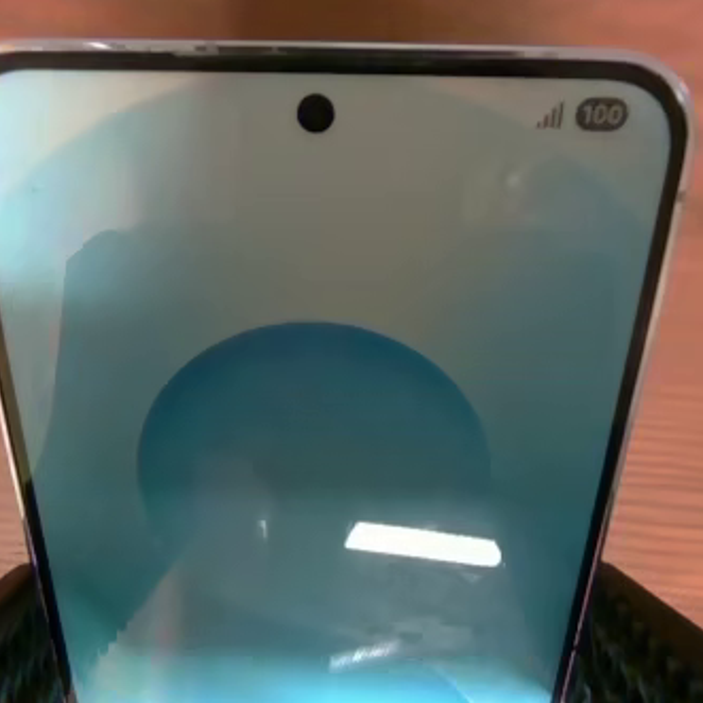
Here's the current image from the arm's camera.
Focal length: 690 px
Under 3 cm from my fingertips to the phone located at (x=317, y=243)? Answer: No.
